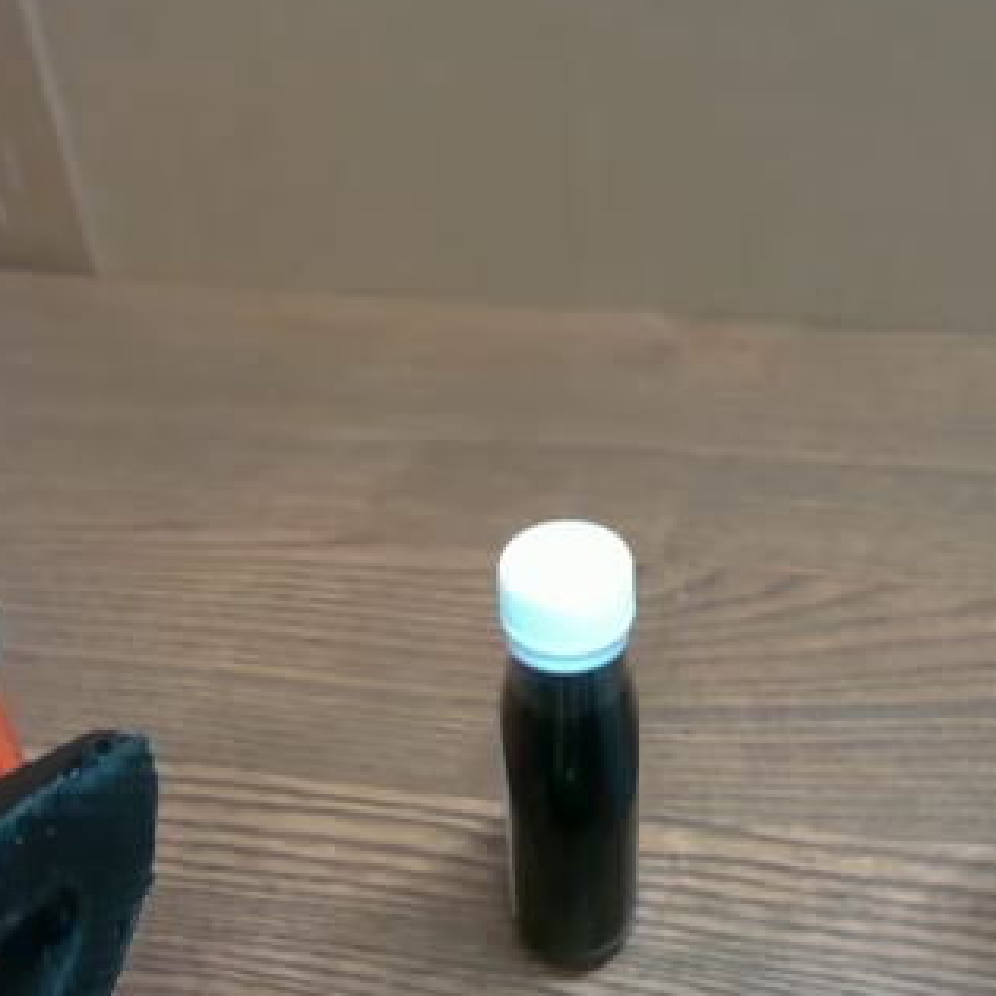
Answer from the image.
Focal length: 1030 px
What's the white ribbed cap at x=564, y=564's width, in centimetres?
2.9 cm
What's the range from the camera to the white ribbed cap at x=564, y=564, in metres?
0.221 m
